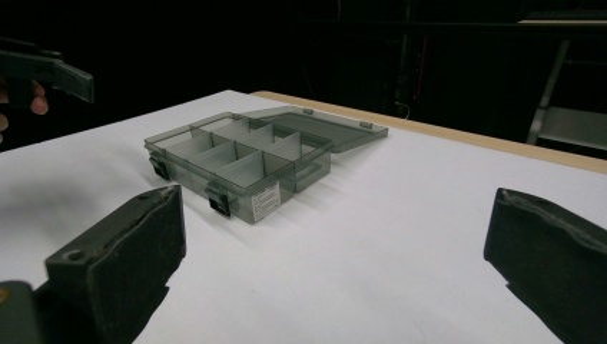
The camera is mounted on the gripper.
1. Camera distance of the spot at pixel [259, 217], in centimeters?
29.4
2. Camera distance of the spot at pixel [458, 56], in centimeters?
145.4
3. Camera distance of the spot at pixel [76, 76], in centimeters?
28.2
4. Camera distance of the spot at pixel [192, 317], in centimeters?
21.0
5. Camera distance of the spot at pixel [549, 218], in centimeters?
7.0
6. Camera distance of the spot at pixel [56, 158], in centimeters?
45.4
